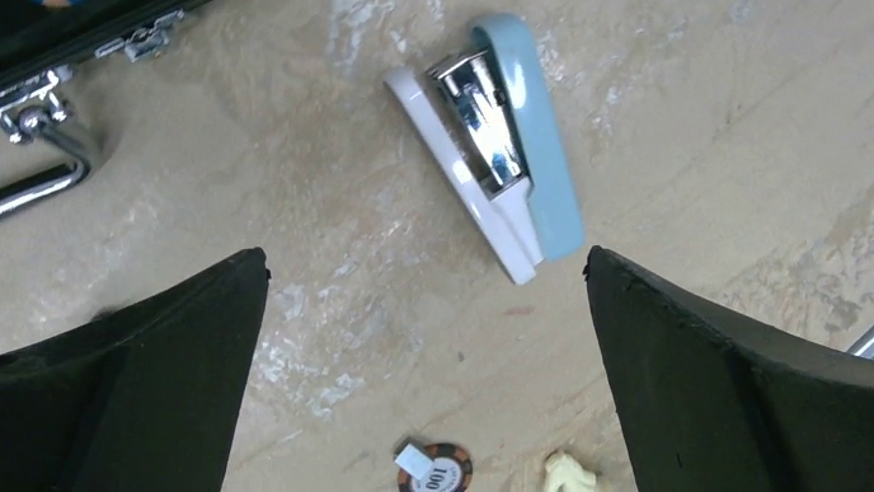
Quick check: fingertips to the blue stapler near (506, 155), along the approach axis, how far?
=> 3 inches
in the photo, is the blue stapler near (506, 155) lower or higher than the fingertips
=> higher
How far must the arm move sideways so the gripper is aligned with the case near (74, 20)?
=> left 4 inches
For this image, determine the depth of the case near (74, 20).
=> 6 inches
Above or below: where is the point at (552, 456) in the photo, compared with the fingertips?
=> below
